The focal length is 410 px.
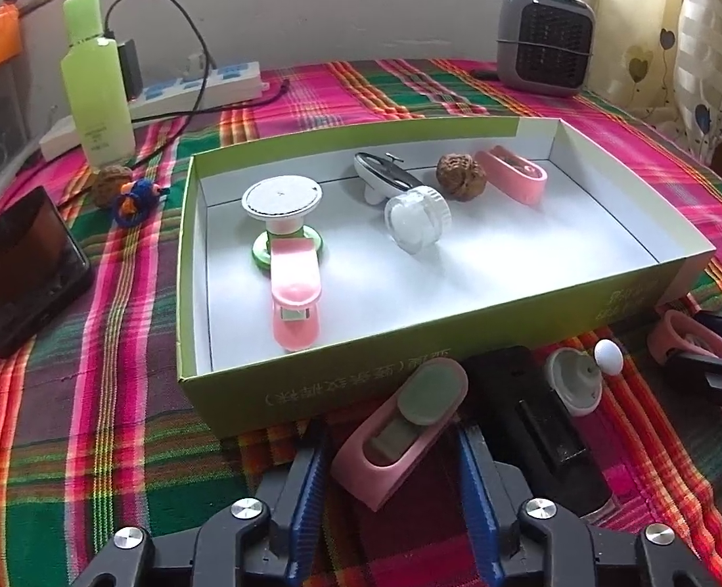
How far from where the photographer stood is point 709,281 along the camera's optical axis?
180 millimetres

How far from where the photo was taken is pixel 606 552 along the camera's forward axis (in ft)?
0.191

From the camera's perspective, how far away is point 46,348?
152 mm

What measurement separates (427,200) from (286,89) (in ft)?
0.964

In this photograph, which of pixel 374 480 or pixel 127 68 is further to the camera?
pixel 127 68

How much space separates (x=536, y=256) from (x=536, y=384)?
91 millimetres

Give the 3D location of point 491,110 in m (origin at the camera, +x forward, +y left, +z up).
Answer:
(0.340, -0.119, 0.174)

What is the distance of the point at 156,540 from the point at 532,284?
173mm

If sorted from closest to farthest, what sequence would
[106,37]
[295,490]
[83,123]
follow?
[295,490]
[83,123]
[106,37]

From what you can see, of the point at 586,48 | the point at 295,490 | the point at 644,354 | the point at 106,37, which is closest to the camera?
the point at 295,490

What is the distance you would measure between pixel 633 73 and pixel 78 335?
839 mm

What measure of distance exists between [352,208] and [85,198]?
207 millimetres

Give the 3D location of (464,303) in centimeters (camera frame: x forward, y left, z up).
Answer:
(16.6, -4.3, -0.4)

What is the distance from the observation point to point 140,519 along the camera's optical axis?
0.340 feet

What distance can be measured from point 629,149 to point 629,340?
0.263m

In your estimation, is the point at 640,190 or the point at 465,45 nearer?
the point at 640,190

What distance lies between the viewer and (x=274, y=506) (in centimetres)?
7.8

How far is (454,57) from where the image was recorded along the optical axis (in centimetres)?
57.2

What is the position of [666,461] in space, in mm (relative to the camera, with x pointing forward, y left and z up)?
(110, -114, -61)

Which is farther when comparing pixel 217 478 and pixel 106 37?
pixel 106 37

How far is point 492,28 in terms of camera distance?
54.4cm

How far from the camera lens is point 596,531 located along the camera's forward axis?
6.5 centimetres

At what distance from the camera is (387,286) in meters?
0.172
